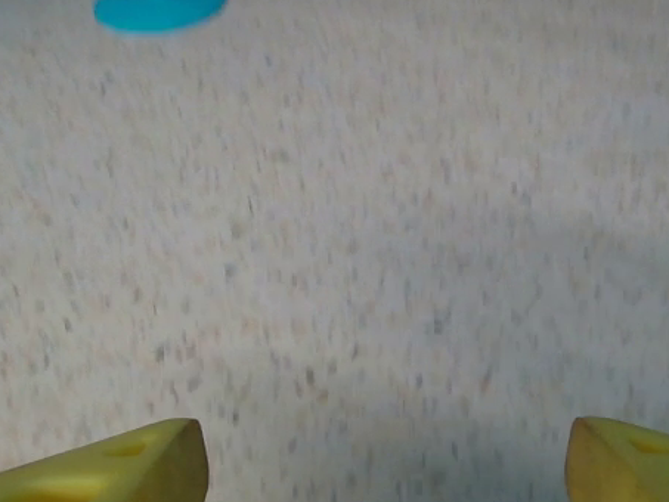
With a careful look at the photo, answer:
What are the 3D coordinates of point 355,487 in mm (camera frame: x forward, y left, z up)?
(155, -6, -63)

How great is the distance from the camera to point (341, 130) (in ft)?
0.82

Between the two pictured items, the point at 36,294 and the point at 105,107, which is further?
the point at 105,107

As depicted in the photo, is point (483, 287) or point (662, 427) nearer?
point (662, 427)

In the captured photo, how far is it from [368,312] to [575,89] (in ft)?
0.52

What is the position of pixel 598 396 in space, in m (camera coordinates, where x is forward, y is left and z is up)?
(0.166, -0.078, -0.043)

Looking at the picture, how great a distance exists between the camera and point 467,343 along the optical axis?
0.591ft

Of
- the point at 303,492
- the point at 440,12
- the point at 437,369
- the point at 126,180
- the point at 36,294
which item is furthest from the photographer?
the point at 440,12

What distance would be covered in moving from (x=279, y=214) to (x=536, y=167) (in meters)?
0.10

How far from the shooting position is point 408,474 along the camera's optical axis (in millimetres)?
156

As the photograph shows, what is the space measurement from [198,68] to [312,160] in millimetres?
93

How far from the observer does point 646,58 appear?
0.28 m

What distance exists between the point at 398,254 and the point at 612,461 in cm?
13.3

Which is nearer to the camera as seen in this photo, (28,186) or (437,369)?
(437,369)

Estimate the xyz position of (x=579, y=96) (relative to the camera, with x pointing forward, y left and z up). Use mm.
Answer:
(259, -114, 72)

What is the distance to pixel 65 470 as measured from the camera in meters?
0.08

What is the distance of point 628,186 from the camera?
0.22m

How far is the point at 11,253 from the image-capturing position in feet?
0.71

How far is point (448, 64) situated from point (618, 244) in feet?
0.42

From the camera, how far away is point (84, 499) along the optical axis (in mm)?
74

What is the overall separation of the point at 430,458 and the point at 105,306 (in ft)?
0.38

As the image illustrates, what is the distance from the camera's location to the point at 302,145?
24.7 cm

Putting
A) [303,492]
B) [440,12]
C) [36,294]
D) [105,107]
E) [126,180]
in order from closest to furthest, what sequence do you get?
[303,492] < [36,294] < [126,180] < [105,107] < [440,12]
